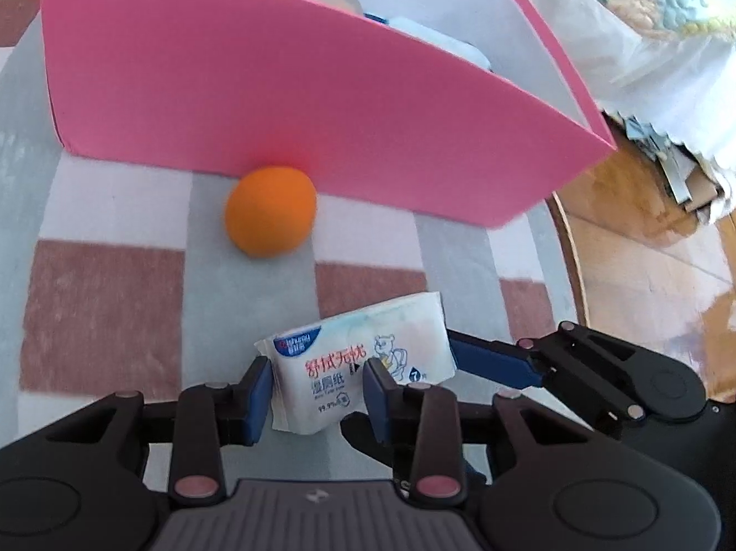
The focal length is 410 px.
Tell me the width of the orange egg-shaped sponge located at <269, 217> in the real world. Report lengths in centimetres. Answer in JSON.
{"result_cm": 4}
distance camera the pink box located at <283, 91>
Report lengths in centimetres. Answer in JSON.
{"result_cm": 16}
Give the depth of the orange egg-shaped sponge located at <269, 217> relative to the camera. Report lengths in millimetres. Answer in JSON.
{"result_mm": 175}
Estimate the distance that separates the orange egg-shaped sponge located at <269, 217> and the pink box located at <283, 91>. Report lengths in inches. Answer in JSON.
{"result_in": 2}
